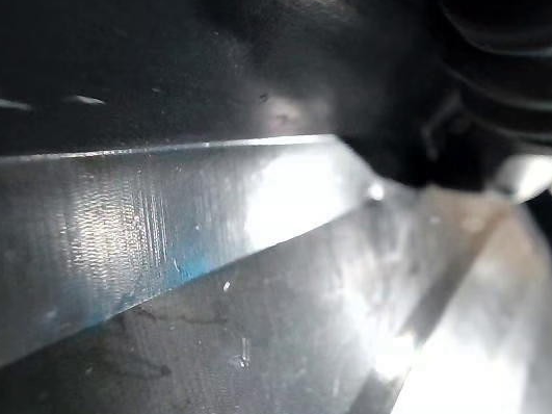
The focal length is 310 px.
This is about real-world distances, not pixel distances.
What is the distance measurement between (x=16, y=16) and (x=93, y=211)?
0.128 feet

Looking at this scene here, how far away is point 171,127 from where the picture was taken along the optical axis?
0.278 ft

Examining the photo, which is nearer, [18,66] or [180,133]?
[18,66]

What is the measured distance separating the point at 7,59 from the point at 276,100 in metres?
0.064

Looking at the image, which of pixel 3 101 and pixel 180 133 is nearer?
pixel 3 101

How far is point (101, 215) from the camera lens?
7.7 cm

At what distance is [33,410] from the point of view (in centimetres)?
6.4

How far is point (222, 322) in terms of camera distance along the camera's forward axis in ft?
0.286

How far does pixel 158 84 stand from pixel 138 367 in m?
0.064

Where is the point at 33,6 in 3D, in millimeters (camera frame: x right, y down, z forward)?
(-37, -31, 52)

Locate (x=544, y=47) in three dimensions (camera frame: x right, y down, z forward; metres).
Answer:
(0.055, -0.033, 0.061)

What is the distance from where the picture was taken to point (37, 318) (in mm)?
67

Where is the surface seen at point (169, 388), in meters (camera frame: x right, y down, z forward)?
(-0.025, 0.043, 0.076)

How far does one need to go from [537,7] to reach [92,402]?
11.9cm

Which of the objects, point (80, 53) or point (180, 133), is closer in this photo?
point (80, 53)

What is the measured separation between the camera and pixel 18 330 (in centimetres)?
6.5

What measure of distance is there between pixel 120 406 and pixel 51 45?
2.86 inches

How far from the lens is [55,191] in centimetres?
7.4

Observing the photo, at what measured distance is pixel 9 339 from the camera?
6.5 centimetres

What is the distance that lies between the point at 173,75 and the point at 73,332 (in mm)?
59

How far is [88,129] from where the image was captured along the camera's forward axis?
3.00 inches
